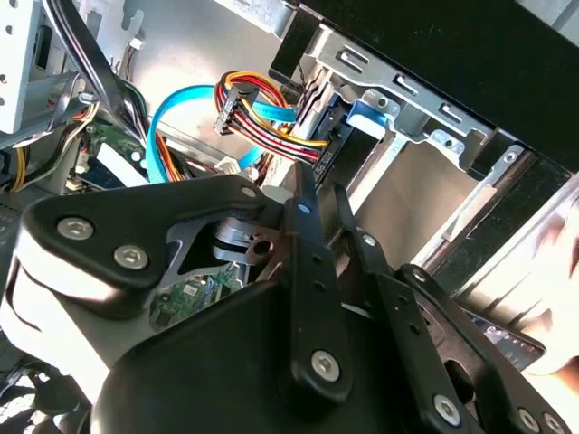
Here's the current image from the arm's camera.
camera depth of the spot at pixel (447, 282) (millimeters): 173
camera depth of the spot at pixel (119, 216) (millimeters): 79
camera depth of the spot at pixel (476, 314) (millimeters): 398
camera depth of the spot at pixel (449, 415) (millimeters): 65
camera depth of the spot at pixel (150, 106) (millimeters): 311
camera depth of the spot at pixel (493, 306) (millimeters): 405
